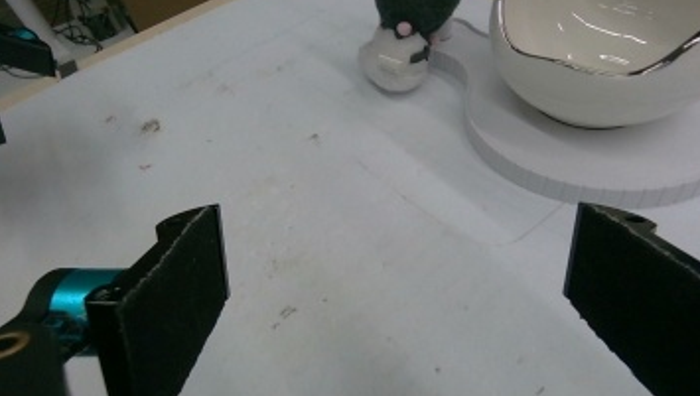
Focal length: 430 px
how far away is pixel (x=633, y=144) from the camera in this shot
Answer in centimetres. 25.2
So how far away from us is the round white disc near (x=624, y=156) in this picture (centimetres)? 24.7
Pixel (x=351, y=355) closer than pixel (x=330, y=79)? yes
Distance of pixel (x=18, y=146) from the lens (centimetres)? 39.3
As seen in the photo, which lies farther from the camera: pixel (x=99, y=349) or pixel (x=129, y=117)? pixel (x=129, y=117)
